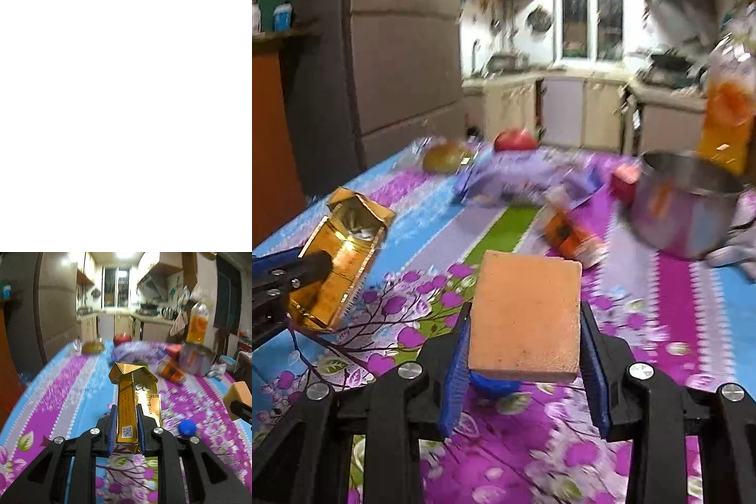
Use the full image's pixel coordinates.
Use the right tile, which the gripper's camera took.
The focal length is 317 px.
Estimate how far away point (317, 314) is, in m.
0.149
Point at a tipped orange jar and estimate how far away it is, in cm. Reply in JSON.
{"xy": [573, 233], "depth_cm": 31.1}
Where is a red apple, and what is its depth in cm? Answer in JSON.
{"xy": [516, 140], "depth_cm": 51.0}
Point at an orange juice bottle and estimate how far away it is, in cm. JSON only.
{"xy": [730, 111], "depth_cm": 37.6}
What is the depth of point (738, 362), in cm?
19.9
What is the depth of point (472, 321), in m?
0.100
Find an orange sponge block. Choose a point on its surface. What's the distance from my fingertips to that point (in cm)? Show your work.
Where the fingertips would meet: pixel (528, 317), depth ≈ 12.9 cm
Orange sponge block: pixel (527, 286), depth ≈ 11.0 cm
Forward = object depth - fingertip depth = 11.0 - 12.9 = -1.9 cm
Right of the fingertips ≈ -0.1 cm
Down from the fingertips ≈ -1.7 cm
Distance = √(forward² + right² + down²) = √((-1.9)² + (-0.1)² + (-1.7)²) = 2.6 cm
